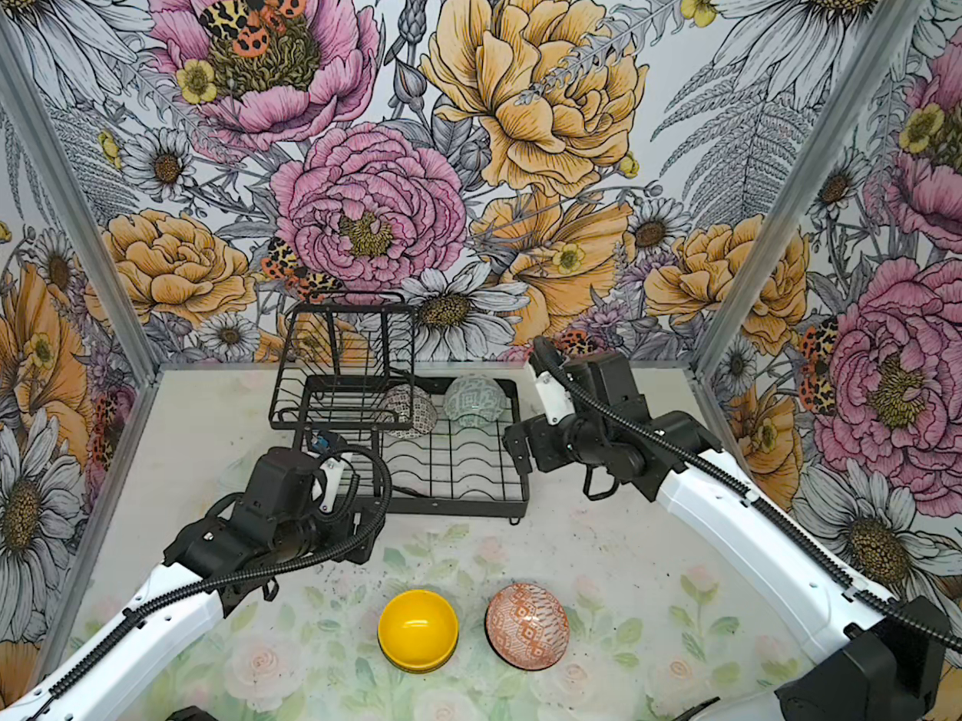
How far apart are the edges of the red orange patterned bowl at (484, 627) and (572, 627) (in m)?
0.12
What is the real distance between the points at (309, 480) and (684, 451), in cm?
36.2
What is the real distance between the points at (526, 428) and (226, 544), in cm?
38.1
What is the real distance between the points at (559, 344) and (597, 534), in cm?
44.3
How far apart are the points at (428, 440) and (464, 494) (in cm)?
13.2
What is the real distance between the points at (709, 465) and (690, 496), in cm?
3.3
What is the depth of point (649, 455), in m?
0.54
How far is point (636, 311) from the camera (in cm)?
118.2
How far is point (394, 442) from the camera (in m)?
1.09
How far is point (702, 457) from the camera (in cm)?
53.1
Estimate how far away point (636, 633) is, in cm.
87.9
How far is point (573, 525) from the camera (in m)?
1.00
